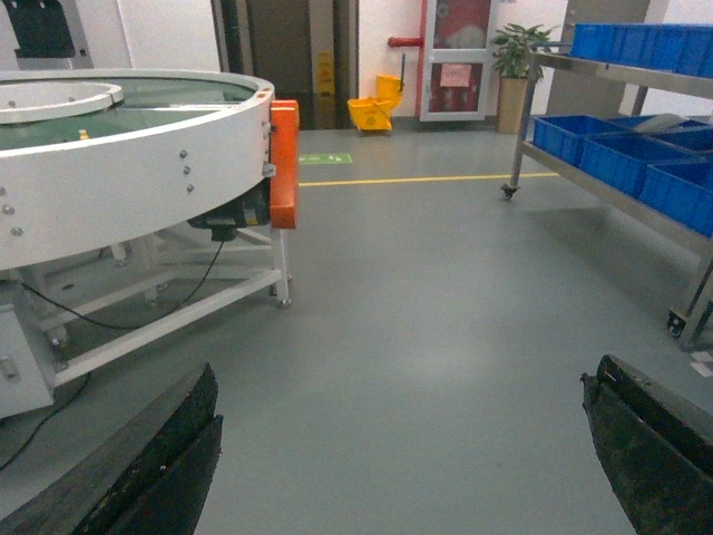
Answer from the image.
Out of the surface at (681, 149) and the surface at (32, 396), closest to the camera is the surface at (32, 396).
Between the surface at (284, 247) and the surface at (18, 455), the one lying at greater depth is the surface at (284, 247).
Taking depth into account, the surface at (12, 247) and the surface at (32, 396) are 466 millimeters apart.
